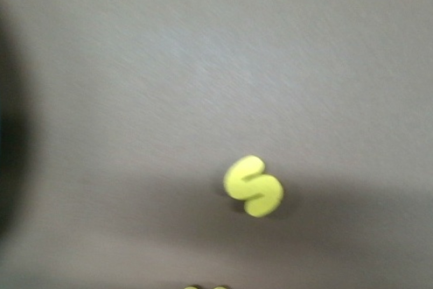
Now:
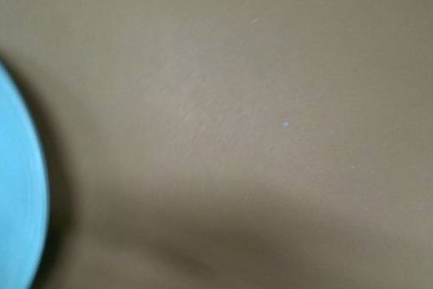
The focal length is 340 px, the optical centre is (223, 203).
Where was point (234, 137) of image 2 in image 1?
out of view
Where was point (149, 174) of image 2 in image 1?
[104, 11]
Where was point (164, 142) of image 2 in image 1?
out of view
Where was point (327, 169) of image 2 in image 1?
out of view
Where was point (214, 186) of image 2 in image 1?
[189, 5]
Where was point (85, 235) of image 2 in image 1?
[48, 112]
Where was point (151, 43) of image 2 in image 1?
out of view
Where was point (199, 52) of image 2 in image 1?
out of view
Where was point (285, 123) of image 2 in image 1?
out of view
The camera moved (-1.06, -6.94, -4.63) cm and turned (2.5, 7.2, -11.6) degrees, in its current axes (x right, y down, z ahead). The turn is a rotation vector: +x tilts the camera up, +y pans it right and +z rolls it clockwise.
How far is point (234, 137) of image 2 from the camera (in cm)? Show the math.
In image 1: out of view, so can't triangulate
Depth ≈ 18.3 cm
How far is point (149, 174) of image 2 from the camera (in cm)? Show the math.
In image 1: (104, 11)
Lens distortion: small
Without the rotation = (104, 11) rotated by (-2.5, -7.2, 11.6) degrees = (99, -3)
Parallax in y = -3 - 174 = -177 px
Pixels from centre = -3 - 203 = -206 px
Depth = (focal length × move down - pixels from centre × move ahead) / parallax = (340 × (-6.94) - (-206) × (-4.63)) / (-177) = (-2359.6 - 953.78) / (-177) = -3313.38 / (-177) = 18.7 cm
